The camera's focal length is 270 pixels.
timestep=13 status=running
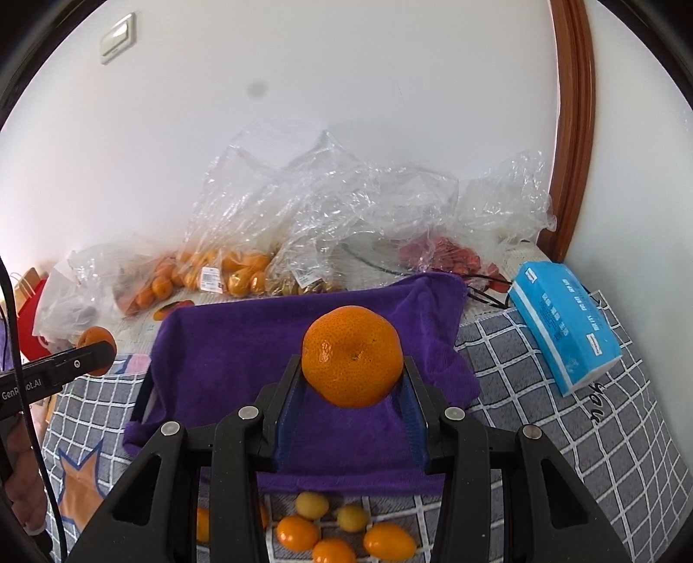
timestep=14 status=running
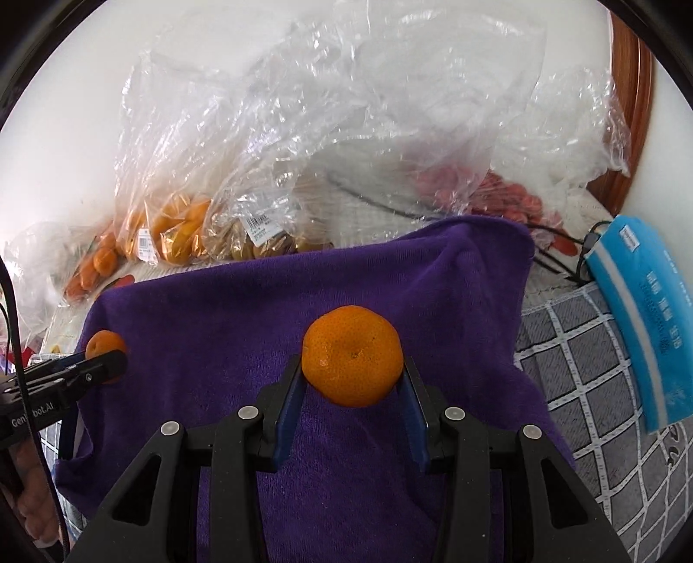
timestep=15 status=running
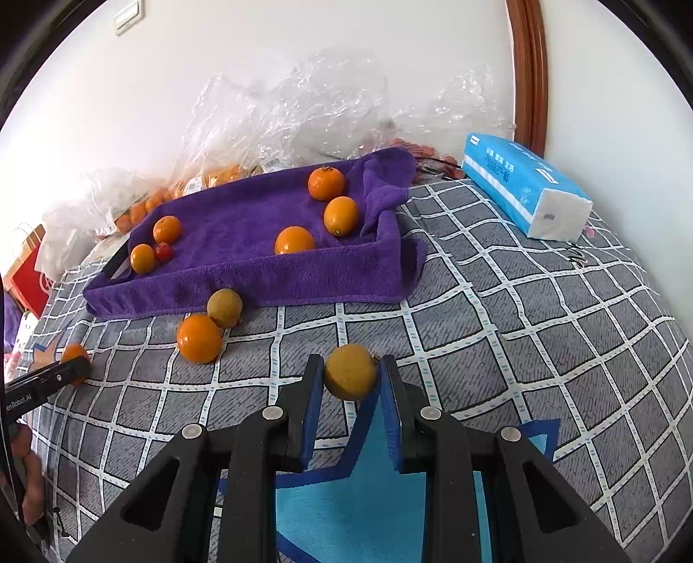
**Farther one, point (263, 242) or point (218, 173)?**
point (218, 173)

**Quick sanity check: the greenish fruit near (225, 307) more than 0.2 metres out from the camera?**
no

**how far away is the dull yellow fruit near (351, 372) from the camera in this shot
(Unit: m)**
about 0.109 metres

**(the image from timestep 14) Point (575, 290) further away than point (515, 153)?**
no

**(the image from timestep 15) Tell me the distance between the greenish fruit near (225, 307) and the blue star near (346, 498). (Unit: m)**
about 0.138 metres

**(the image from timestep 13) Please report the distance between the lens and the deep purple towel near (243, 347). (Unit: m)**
about 0.299 metres

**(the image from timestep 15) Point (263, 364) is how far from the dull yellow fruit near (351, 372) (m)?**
about 0.069 metres

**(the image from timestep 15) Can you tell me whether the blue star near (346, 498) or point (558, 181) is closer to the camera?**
the blue star near (346, 498)

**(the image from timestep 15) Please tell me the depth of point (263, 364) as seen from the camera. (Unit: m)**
about 0.152 metres

